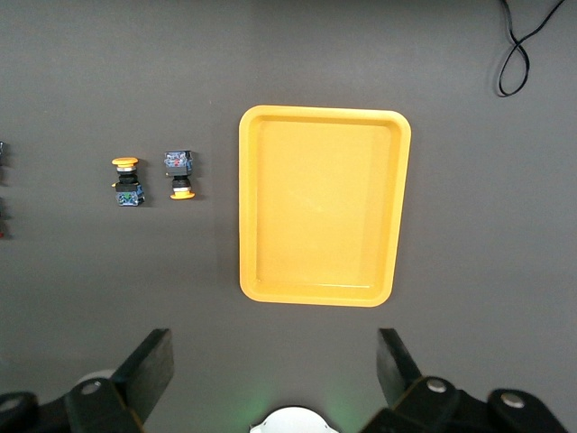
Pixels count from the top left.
- Camera-to-spot at (x=224, y=350) range? Use centimetres. Digits only.
= 68
- Camera-to-spot at (x=444, y=408) range? Use centimetres. Digits only.
= 9
- Camera-to-spot at (x=29, y=313) range? Use centimetres. Digits only.
= 68
- Camera-to-spot at (x=215, y=65) range? Use centimetres. Digits only.
= 55
- Camera-to-spot at (x=216, y=39) range? Use centimetres. Digits only.
= 54
- Camera-to-spot at (x=436, y=56) range? Use centimetres. Digits only.
= 53
- Estimate how far from the lens the spot at (x=323, y=320) is. Use centimetres. Digits only.
= 66
- From the spot at (x=444, y=408), how far is the spot at (x=323, y=320)? Use centimetres. Digits only.
= 58
